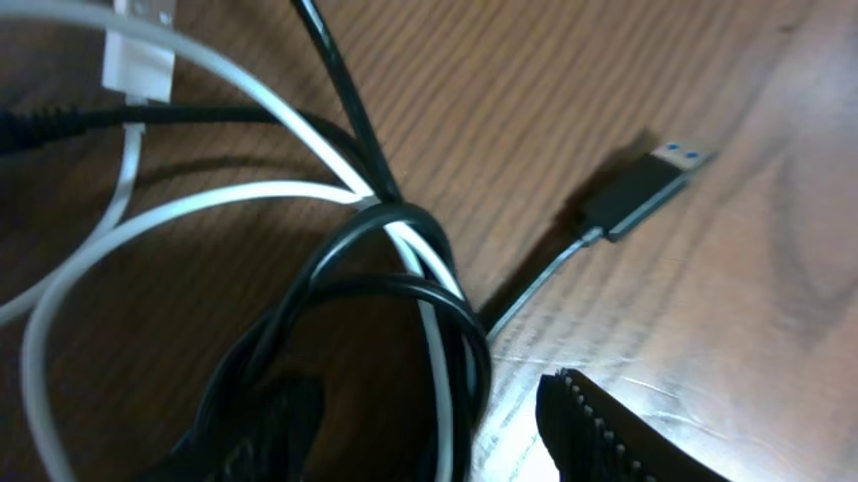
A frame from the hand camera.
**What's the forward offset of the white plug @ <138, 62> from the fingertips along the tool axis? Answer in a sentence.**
The white plug @ <138, 62> is 1.4 in ahead.

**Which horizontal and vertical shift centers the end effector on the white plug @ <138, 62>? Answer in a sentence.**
Jog 2.6 in to the left and 2.6 in up.

